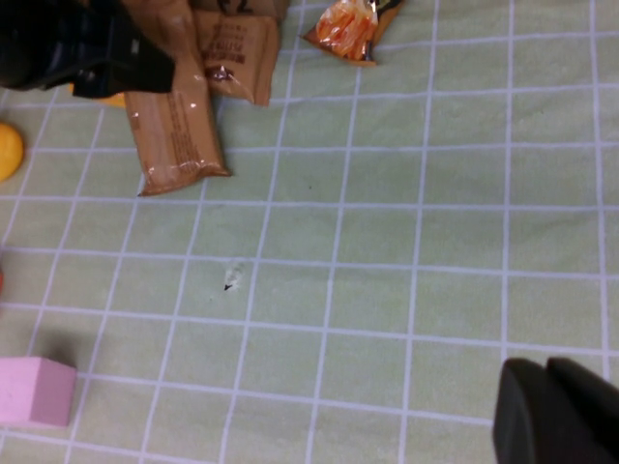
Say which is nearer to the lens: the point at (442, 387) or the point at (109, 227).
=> The point at (442, 387).
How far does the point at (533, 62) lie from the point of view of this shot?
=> 36.8 centimetres.
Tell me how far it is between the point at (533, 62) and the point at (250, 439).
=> 28.2 centimetres.
